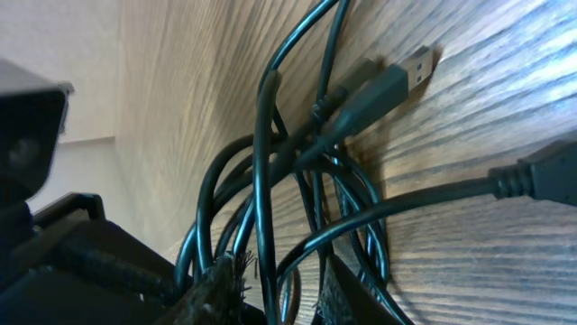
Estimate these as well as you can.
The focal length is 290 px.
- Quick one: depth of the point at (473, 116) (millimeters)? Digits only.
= 101
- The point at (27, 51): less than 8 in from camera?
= no
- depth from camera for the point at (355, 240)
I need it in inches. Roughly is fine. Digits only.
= 6
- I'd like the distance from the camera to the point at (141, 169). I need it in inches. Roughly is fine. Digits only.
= 24
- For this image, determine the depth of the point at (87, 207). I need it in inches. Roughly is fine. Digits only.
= 5
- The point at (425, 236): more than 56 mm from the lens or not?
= yes
